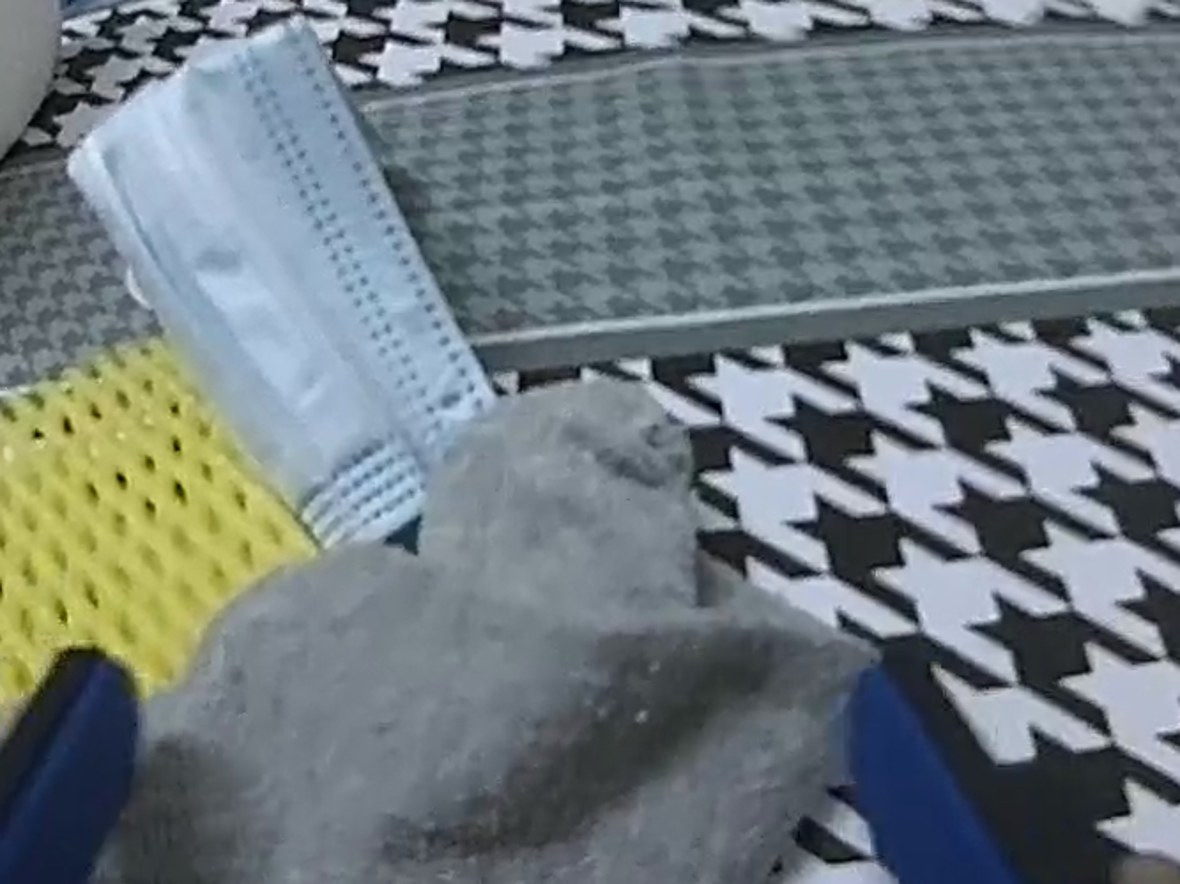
I'm curious, is the mask at 278,250 narrower than 8 centimetres? Answer: Yes.
With the mask at 278,250 as the reference, is the grey sock at 473,762 to its left or right in the image? Answer: right
On the screen, to get to the grey sock at 473,762, which vertical direction does the mask at 278,250 need to take? Answer: down
camera-relative depth of the grey sock at 473,762 versus the mask at 278,250: farther or closer? Answer: closer
